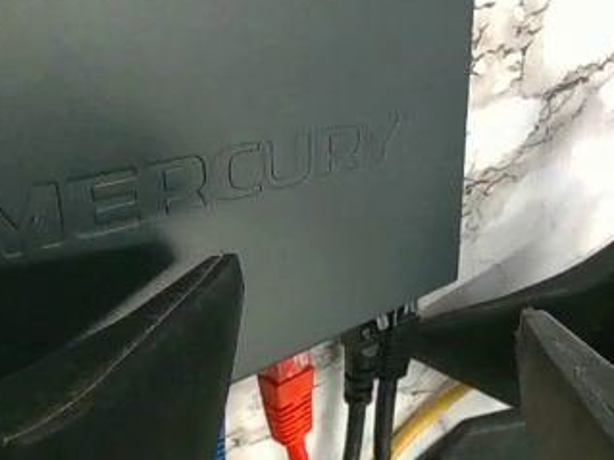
sensor-to-spot at pixel x=383, y=91 distance ... 18.6 cm
the spot at pixel x=545, y=266 depth from viewpoint ... 32.9 cm
range to the spot at pixel x=420, y=135 ... 19.9 cm
the spot at pixel x=77, y=68 observed depth ... 13.5 cm
depth to the spot at pixel x=166, y=20 ... 14.3 cm
the spot at pixel x=264, y=289 z distance from camera ... 17.8 cm
